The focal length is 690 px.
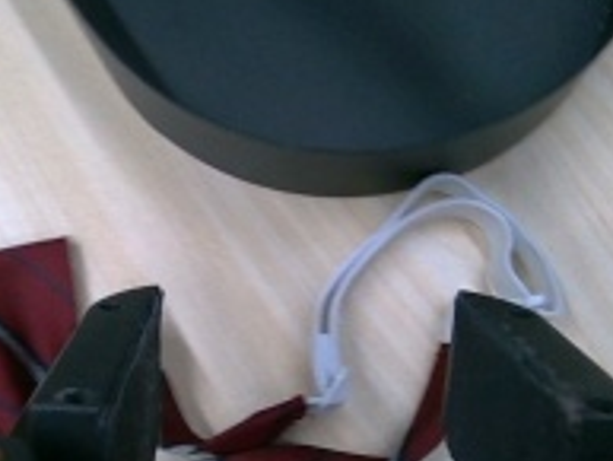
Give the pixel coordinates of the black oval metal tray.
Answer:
[328,17]

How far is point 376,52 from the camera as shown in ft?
0.64

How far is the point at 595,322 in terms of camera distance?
0.585 feet

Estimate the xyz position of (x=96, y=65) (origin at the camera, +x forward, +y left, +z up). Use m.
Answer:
(0.195, 0.060, 0.047)

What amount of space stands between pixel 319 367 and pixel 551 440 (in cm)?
10.1

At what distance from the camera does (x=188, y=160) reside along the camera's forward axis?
18.7cm

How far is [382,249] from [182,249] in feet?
0.17

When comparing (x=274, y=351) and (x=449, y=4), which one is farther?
(x=449, y=4)

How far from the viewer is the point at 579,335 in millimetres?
177

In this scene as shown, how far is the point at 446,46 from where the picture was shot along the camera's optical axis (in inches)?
7.75

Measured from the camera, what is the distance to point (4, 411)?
5.95 inches

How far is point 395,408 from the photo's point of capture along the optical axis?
17.0cm

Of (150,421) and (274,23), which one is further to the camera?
(274,23)

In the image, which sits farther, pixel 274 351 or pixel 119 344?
pixel 274 351

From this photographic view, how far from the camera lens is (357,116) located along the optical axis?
190mm

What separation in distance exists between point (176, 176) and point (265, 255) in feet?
0.11

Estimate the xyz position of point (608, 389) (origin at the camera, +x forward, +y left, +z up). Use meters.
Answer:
(0.075, -0.032, -0.017)

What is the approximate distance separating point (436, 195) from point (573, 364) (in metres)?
0.11
